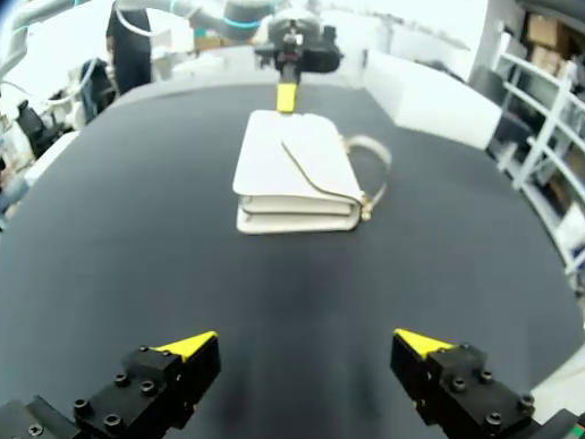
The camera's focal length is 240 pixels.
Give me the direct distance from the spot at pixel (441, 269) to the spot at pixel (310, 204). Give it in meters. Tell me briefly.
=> I get 0.175 m.
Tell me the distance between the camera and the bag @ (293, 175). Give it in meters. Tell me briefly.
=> Roughly 0.244 m.
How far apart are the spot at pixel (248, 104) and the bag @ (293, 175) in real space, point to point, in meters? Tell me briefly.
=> It comes to 0.399 m.
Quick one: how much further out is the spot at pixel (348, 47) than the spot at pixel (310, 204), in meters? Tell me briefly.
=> 2.000 m, approximately.
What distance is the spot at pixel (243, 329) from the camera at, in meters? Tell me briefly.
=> I'd estimate 0.192 m.
